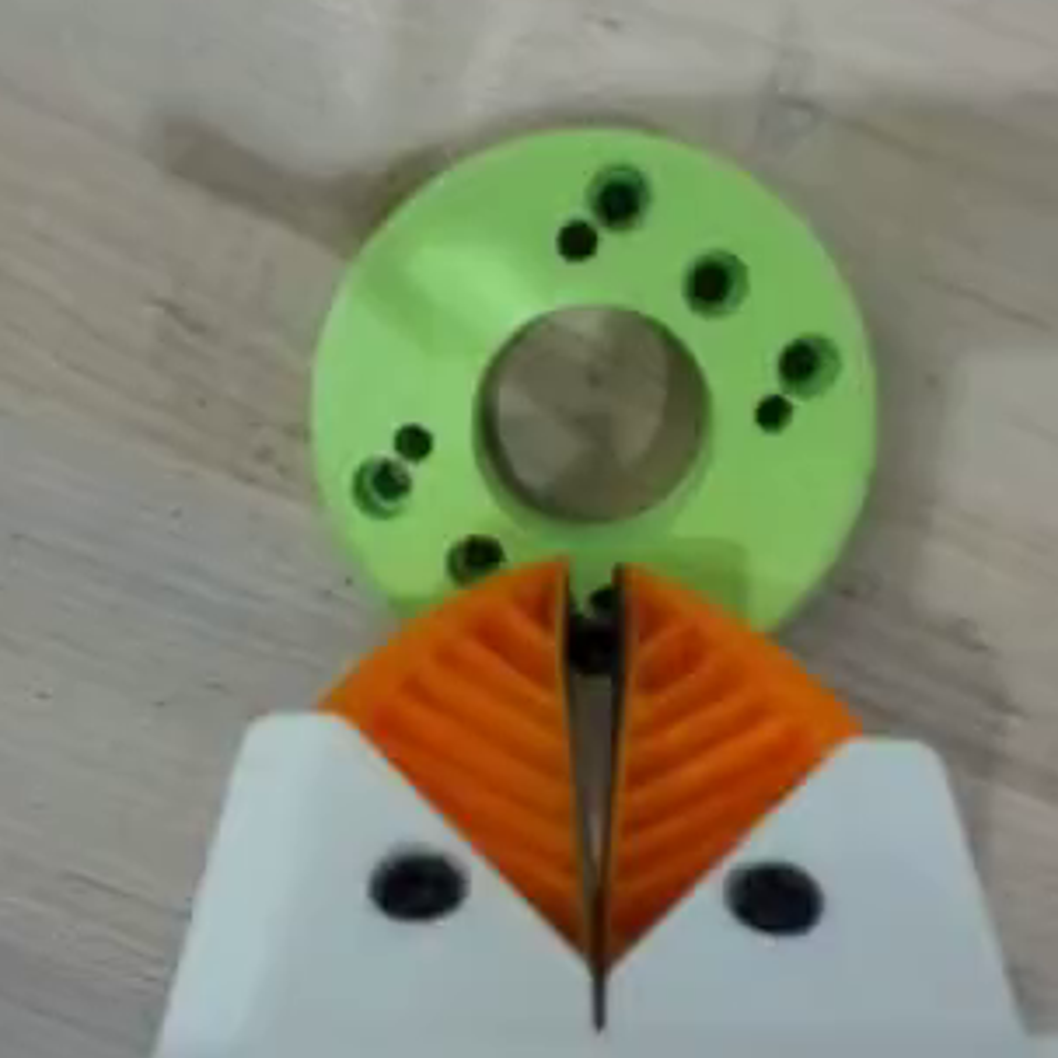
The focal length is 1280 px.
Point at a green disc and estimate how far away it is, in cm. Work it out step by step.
Position in the image: (574, 221)
Opposite edges: (317, 364), (872, 386)
Size in the image = √((872 − 317)² + (386 − 364)²) = 555 px
True size ≈ 8.8 cm
Depth = focal length × true size ÷ size in the image = 1280 × 8.8 ÷ 555 = 20.3 cm
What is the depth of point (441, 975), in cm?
12.8
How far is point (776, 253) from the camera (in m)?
0.194
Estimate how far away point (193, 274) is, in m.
0.214
